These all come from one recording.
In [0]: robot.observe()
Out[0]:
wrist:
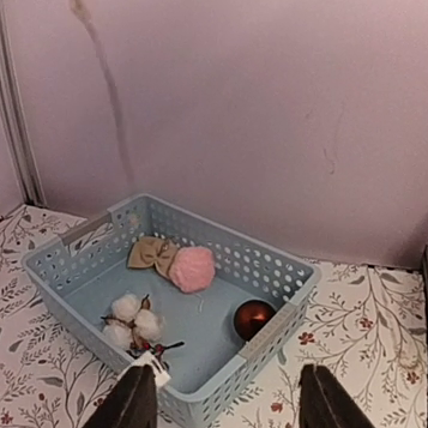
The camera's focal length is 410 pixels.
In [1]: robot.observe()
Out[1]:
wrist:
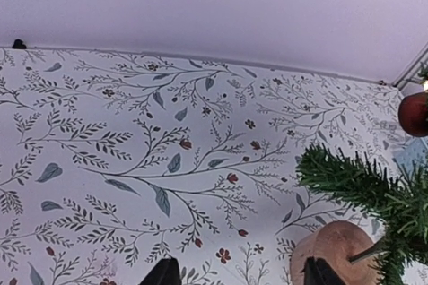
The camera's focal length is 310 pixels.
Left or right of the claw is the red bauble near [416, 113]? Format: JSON {"result": "right"}
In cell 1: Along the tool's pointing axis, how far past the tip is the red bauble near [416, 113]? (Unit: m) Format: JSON {"result_m": 0.188}
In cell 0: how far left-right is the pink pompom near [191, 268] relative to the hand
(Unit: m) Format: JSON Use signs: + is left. {"left_m": 0.045}
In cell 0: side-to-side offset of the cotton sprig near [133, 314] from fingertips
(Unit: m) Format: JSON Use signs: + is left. {"left_m": 0.106}
